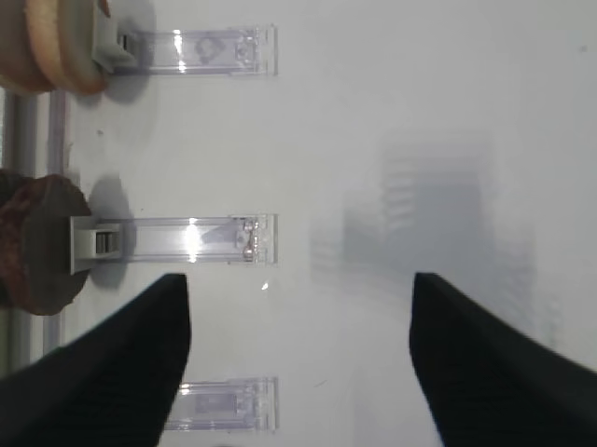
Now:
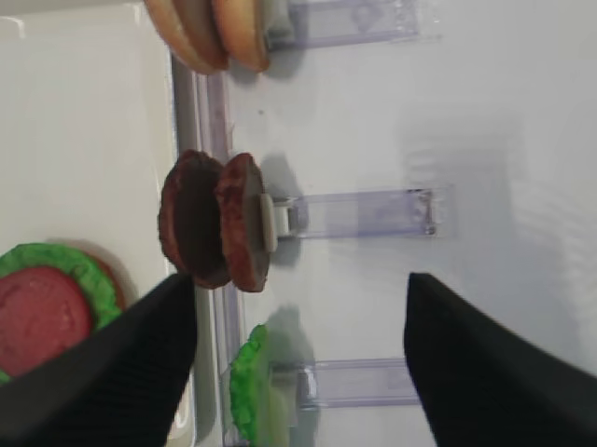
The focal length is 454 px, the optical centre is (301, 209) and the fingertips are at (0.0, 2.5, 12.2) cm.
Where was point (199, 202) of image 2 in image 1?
out of view
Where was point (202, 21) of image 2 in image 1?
[16, 45]
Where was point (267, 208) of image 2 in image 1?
[70, 231]
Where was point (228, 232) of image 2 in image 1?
[3, 255]
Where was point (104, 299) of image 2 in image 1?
out of view
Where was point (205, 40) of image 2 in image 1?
[20, 63]
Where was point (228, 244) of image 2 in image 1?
[4, 267]
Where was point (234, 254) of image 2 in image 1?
[11, 277]
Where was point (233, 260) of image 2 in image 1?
[11, 283]
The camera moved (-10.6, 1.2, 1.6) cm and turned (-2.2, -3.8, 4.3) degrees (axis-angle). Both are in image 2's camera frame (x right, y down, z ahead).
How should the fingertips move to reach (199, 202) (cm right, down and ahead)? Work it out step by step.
Same point in image 1: out of view, so can't triangulate
Depth by eye ≈ 27.9 cm
Right of the camera = (x - centre x) * depth / focal length = (199 - 301) * 27.9 / 454 = -6.3 cm
Down from the camera = (y - centre y) * depth / focal length = (202 - 209) * 27.9 / 454 = -0.4 cm
Offset = (right, down, depth) - fingertips = (-6.3, -0.4, 27.9) - (0.0, 2.5, 12.2) = (-6.3, -2.9, 15.7) cm
Would the fingertips close on that exact spot? no
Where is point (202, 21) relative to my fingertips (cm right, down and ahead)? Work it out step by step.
Same point in image 1: (16, 45)
Lens distortion: small
With the camera's turn undone = (16, 45) rotated by (2.2, 3.8, -4.3) degrees = (41, 52)
Disparity in x = 41 - 202 = -161 px
Pixels from centre = 41 - 301 = -260 px
Depth = (focal length * move right - pixels from centre * move ahead) / disparity = (454 * (-10.6) - (-260) * 1.6) / (-161) = (-4812.4 - (-416)) / (-161) = -4396.4 / (-161) = 27.3 cm
Right of the camera = (x - centre x) * depth / focal length = (202 - 301) * 27.3 / 454 = -6.0 cm
Down from the camera = (y - centre y) * depth / focal length = (21 - 209) * 27.3 / 454 = -11.3 cm
Offset = (right, down, depth) - fingertips = (-6.0, -11.3, 27.3) - (0.0, 2.5, 12.2) = (-6.0, -13.8, 15.1) cm
Would the fingertips close on that exact spot? no
